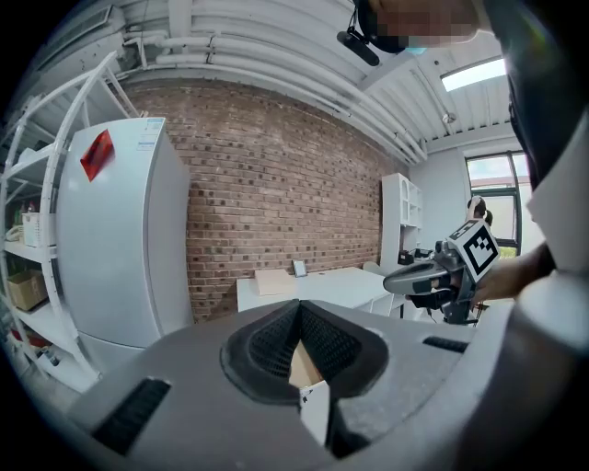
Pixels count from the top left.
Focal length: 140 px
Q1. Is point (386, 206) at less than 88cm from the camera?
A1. no

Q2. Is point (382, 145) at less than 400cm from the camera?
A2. yes

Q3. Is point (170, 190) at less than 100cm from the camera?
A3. yes

